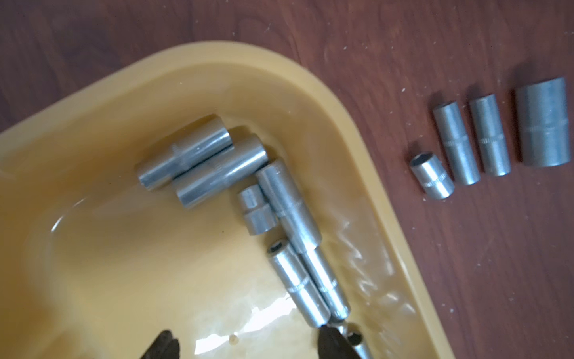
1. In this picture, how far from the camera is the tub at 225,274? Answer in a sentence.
The tub at 225,274 appears at a camera distance of 5.9 inches.
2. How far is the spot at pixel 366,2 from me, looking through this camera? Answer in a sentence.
The estimated depth of the spot at pixel 366,2 from the camera is 6.2 inches.
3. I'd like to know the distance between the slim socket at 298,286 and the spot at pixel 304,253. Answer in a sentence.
Measured point to point, the slim socket at 298,286 and the spot at pixel 304,253 are 0.7 inches apart.
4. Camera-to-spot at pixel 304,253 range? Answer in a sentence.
The spot at pixel 304,253 lies at roughly 6.1 inches from the camera.
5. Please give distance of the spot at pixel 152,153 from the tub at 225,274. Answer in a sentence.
The tub at 225,274 lies at a distance from the spot at pixel 152,153 of about 3.0 inches.
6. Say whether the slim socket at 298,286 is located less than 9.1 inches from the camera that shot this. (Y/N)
Y
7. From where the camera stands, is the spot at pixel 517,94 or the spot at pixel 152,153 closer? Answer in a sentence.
Looking at the spot at pixel 517,94 and the spot at pixel 152,153, what sits nearer the lens is the spot at pixel 152,153.
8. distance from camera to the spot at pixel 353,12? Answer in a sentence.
Seen from the camera, the spot at pixel 353,12 lies at a depth of 6.2 inches.
